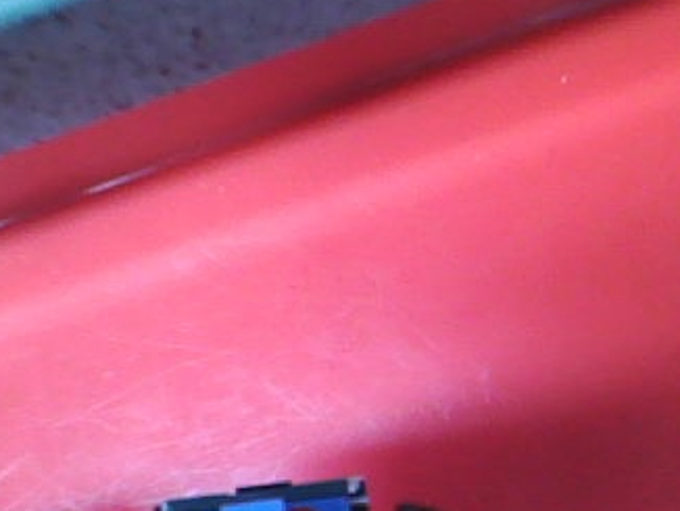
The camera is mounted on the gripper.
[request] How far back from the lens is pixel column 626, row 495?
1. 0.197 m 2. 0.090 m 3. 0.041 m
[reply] 1
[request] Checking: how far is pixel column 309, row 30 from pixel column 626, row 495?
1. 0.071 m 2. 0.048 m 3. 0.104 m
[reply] 3
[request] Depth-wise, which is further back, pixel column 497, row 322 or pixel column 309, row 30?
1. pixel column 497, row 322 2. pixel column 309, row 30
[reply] 1
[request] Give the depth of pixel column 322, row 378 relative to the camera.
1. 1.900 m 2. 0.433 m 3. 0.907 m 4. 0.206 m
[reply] 4
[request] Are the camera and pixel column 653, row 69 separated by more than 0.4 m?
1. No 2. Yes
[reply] 1
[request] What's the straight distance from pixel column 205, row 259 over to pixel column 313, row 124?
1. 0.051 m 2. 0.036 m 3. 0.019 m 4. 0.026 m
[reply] 2
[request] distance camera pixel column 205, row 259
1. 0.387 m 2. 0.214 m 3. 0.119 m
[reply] 2
